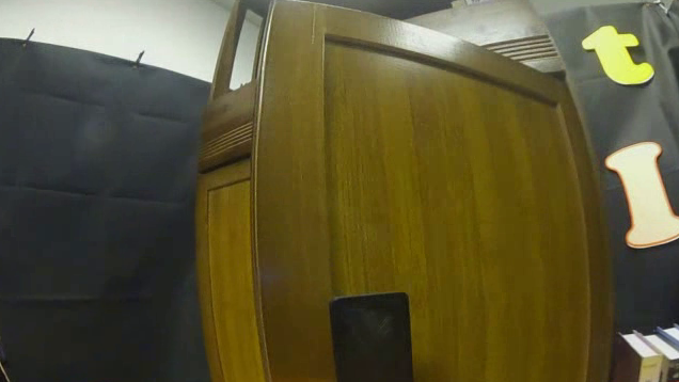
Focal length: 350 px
farther item, the spot at (617, 292) vs the spot at (234, 201)	The spot at (617, 292)
the spot at (617, 292) ↔ the spot at (234, 201) distance	903 mm
distance from camera to the spot at (215, 307)	489 mm
Euclidean the spot at (184, 11)–the spot at (192, 91)	787 mm
3D dist the spot at (215, 307) to the spot at (250, 306)	86 mm
farther target (the spot at (250, 306), the spot at (192, 91))	The spot at (192, 91)
the spot at (155, 265) range from camera	1136 mm
camera-to-spot at (184, 11) distance	1670 mm
